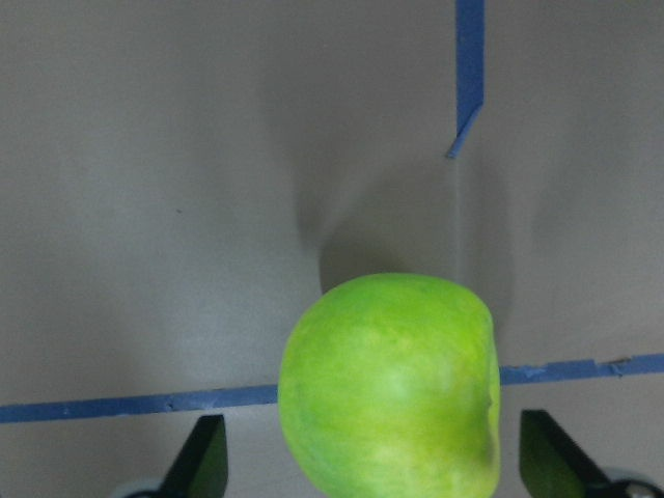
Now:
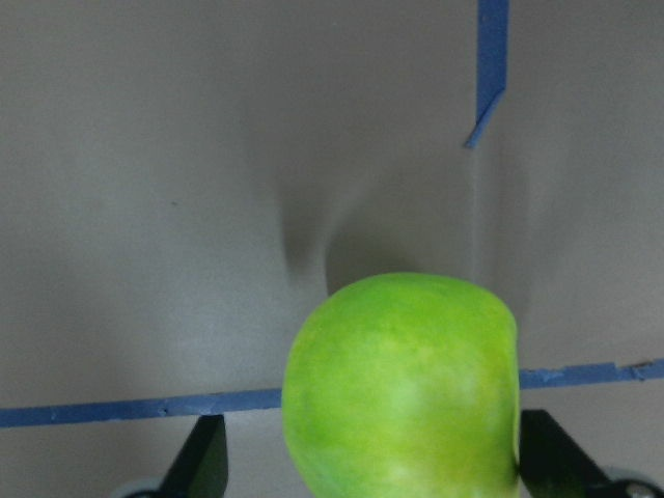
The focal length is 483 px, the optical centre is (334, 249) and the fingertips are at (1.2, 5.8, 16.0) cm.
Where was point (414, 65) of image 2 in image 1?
[399, 81]
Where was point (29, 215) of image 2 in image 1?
[43, 222]
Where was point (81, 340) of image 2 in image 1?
[91, 339]
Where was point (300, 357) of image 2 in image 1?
[293, 351]
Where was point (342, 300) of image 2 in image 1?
[332, 298]
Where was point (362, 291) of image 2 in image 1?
[350, 289]
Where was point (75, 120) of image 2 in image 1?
[85, 131]
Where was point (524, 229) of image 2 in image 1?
[504, 234]
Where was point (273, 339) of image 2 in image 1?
[271, 338]
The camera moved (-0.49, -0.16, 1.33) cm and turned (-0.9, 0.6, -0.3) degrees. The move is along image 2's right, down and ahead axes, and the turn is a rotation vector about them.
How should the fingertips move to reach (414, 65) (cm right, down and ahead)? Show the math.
Match in image 1: (399, 81)
Lens distortion: small
Without the rotation = (399, 81) rotated by (0.9, -0.6, 0.3) degrees = (395, 73)
Parallax in x = 395 - 414 = -19 px
Pixels from centre = 395 - 334 = 61 px
Depth = (focal length · move right - pixels from centre · move ahead) / parallax = (483 · (-0.49) - 61 · 1.33) / (-19) = (-236.67 - 81.13) / (-19) = -317.8 / (-19) = 16.7 cm
Right of the camera = (x - centre x) · depth / focal length = (414 - 334) · 16.7 / 483 = 2.8 cm
Down from the camera = (y - centre y) · depth / focal length = (65 - 249) · 16.7 / 483 = -6.4 cm
Offset = (right, down, depth) - fingertips = (2.8, -6.4, 16.7) - (1.2, 5.8, 16.0) = (1.6, -12.2, 0.7) cm
Would the fingertips close on that exact spot? no
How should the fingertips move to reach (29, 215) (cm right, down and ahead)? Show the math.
Match in image 1: (43, 222)
Lens distortion: small
Without the rotation = (43, 222) rotated by (0.9, -0.6, 0.3) degrees = (36, 213)
Parallax in x = 36 - 29 = 7 px, too small to triangulate
Depth by eye ≈ 18.0 cm
Right of the camera = (x - centre x) · depth / focal length = (29 - 334) · 18.0 / 483 = -11.4 cm
Down from the camera = (y - centre y) · depth / focal length = (215 - 249) · 18.0 / 483 = -1.3 cm
Offset = (right, down, depth) - fingertips = (-11.4, -1.3, 18.0) - (1.2, 5.8, 16.0) = (-12.6, -7.1, 2.0) cm
Would the fingertips close on that exact spot? no
